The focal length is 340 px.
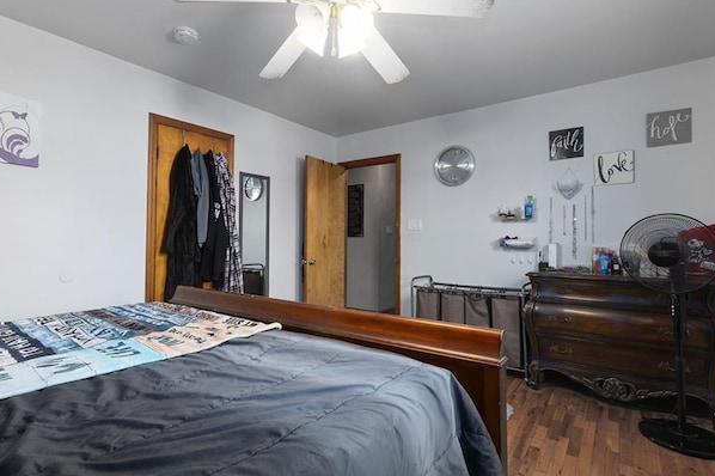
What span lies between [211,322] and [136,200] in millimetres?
1586

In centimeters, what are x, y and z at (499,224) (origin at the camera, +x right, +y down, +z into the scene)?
(133, -13, 317)

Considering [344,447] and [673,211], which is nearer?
[344,447]

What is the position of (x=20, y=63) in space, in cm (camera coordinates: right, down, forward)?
(-201, -104, 207)

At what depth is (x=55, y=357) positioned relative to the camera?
3.66 feet

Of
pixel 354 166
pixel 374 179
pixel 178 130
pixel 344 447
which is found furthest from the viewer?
pixel 374 179

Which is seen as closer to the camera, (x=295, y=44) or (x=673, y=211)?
(x=295, y=44)

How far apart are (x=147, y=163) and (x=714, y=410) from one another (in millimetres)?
4058

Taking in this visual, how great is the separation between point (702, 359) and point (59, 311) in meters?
3.95

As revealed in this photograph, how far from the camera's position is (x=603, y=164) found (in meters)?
2.69

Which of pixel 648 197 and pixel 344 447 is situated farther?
pixel 648 197

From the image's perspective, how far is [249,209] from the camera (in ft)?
11.1

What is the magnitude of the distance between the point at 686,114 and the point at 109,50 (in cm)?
409

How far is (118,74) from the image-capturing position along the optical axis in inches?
96.9

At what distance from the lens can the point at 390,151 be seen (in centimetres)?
389

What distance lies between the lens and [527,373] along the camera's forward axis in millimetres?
2636

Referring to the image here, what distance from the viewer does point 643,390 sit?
2137mm

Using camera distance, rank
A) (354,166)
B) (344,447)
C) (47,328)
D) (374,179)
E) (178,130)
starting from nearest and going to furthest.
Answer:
1. (344,447)
2. (47,328)
3. (178,130)
4. (354,166)
5. (374,179)

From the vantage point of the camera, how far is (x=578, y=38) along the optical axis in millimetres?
2135

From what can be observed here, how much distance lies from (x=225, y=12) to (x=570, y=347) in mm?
3076

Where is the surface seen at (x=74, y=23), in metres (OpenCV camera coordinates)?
(-1.69, -1.29, 2.06)

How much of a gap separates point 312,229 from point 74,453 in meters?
3.17

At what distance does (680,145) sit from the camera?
2.42 meters
